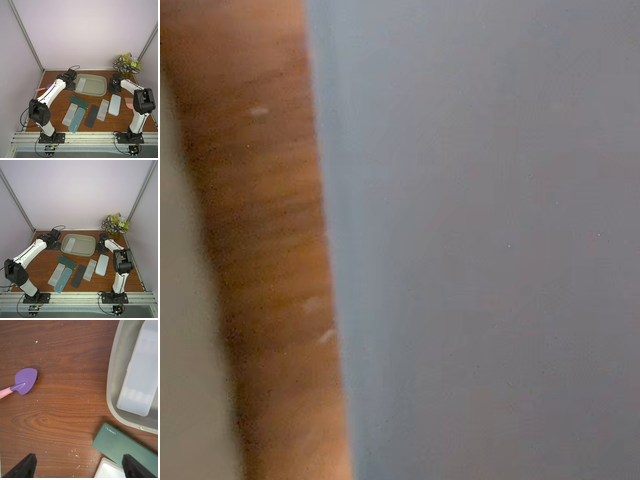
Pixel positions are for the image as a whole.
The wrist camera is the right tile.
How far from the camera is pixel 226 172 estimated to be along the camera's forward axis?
146mm

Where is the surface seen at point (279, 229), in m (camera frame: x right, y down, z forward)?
(-0.025, -0.002, 0.144)

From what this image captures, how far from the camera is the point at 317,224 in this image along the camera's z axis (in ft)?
0.464

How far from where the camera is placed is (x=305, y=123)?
0.463 ft

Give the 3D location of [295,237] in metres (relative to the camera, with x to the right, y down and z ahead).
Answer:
(-0.022, 0.000, 0.143)

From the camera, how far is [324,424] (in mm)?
144

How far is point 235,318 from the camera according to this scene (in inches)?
5.79

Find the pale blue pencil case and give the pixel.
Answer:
[593, 209]

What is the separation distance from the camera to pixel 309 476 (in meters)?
0.145

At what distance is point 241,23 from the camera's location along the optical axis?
0.145 meters

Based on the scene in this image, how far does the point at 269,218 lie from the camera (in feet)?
0.474
